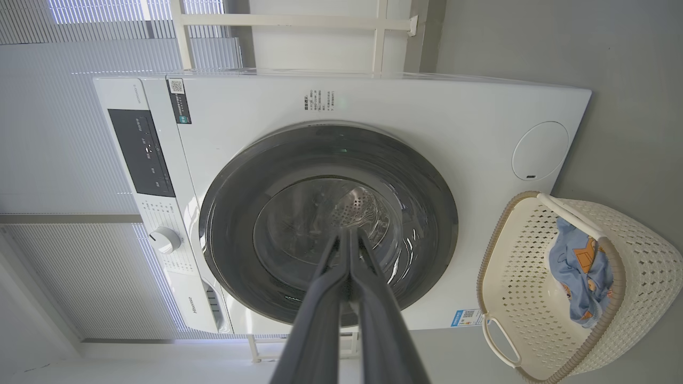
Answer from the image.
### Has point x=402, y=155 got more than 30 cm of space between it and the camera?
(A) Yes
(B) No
A

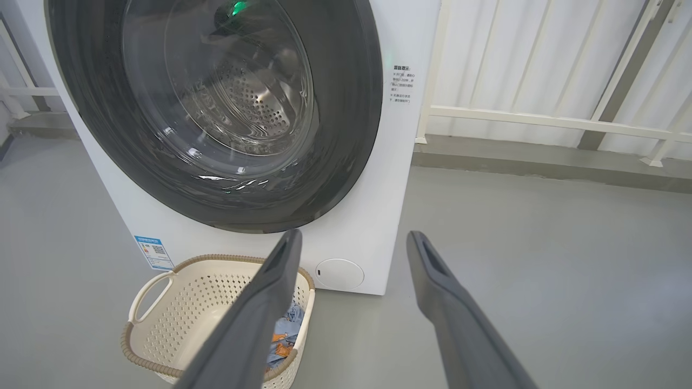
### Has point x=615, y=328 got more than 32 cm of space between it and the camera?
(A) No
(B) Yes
B

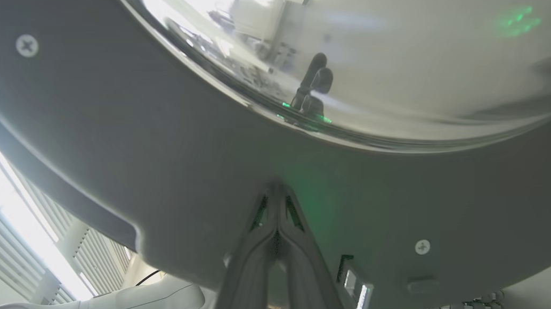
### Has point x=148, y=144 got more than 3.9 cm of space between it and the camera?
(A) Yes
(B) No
A

